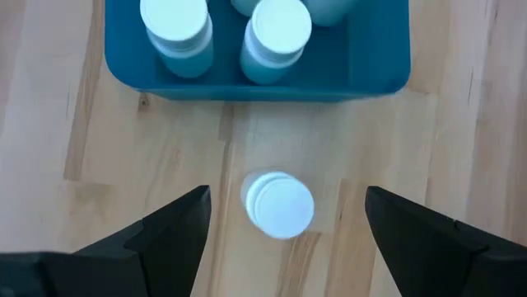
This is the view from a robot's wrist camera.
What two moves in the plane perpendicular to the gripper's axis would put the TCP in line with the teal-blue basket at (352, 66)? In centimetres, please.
It's 7.0 centimetres right and 4.5 centimetres up in the gripper's frame.
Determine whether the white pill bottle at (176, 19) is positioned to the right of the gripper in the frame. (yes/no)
No
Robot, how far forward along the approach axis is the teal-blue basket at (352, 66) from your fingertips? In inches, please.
Something like 6.5 inches.
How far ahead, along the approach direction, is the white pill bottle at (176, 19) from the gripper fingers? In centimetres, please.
8.1 centimetres.
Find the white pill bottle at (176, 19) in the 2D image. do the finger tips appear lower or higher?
In the 2D image, the finger tips appear lower than the white pill bottle at (176, 19).
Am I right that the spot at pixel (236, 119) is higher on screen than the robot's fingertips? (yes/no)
Yes.
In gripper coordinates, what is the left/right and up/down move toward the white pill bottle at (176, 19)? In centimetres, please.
It's 6.4 centimetres left and 7.5 centimetres up.
